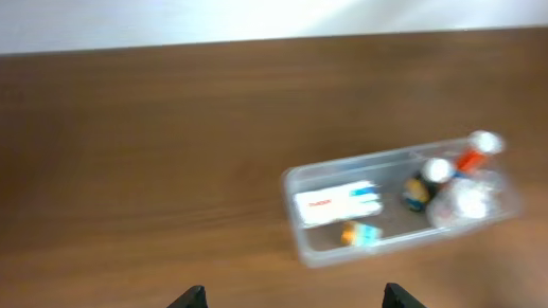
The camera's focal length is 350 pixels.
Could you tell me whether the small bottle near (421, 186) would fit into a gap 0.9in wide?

No.

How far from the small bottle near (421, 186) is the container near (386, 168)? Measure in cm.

Somewhere around 6.0cm.

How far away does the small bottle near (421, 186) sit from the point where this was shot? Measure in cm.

Approximately 52.9cm.

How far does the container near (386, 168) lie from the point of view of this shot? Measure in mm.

550mm.

